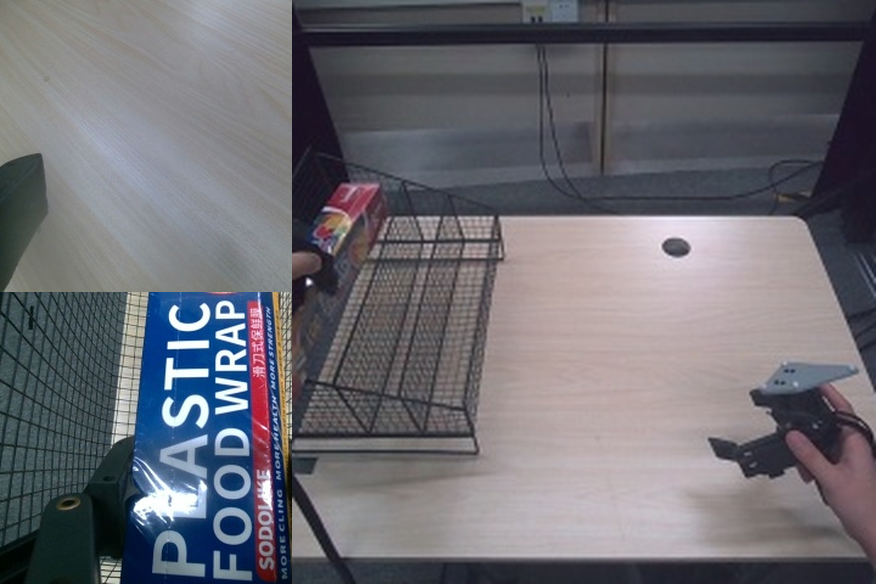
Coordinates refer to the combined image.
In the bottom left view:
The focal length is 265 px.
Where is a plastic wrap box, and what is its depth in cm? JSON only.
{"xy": [207, 432], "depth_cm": 8.5}
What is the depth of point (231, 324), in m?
0.096
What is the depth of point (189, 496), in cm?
7.9
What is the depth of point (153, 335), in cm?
9.8
